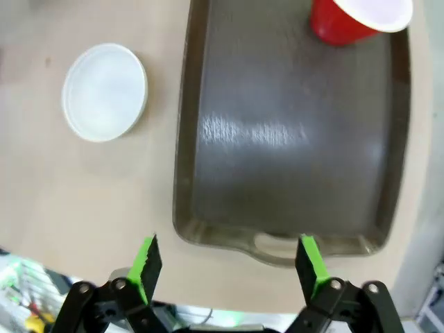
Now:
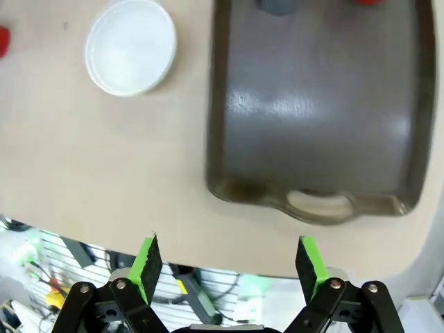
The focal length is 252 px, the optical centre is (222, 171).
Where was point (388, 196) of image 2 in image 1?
[356, 236]
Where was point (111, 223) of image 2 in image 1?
[87, 258]
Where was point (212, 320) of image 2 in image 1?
out of view
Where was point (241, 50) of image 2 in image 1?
[211, 98]
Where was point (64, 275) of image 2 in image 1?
[43, 300]
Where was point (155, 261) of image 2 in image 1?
on the gripper
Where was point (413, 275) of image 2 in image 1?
[396, 299]
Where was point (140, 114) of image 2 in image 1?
[114, 157]
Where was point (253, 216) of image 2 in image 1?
[222, 257]
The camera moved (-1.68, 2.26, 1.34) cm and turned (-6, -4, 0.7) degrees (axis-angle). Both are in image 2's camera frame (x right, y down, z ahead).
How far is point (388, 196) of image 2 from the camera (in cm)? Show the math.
Match in image 1: (356, 236)
Lens distortion: too large to triangulate
Estimated depth ≈ 29.3 cm
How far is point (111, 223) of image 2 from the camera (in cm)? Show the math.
Match in image 1: (87, 258)
Lens distortion: too large to triangulate
Estimated depth ≈ 36.3 cm
